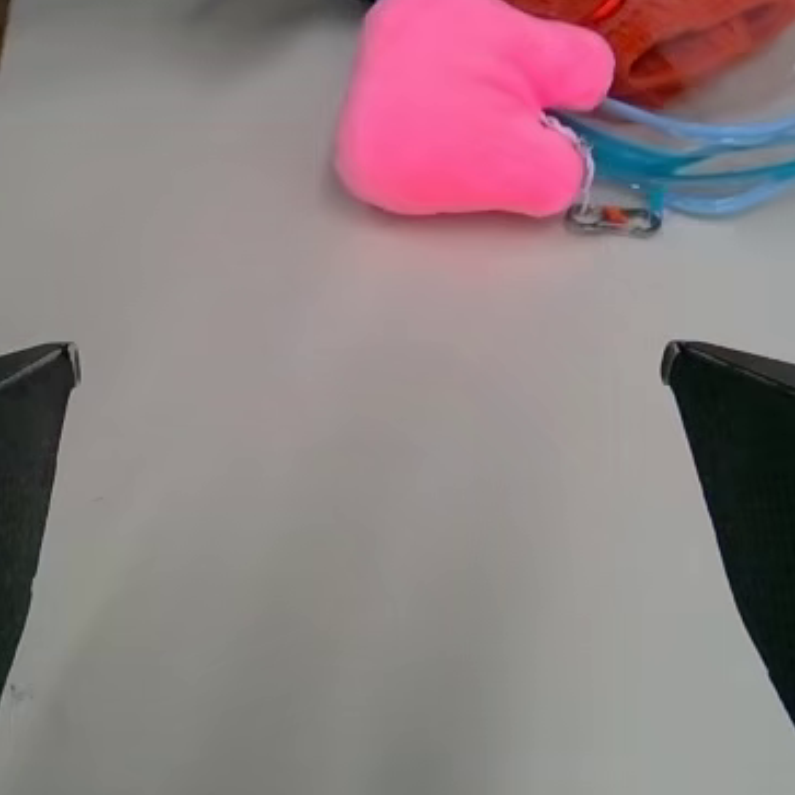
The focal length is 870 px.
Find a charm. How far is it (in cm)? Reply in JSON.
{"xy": [469, 101], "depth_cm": 29.6}
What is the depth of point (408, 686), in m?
0.22
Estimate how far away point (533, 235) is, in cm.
32.4
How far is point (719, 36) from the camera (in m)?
0.36
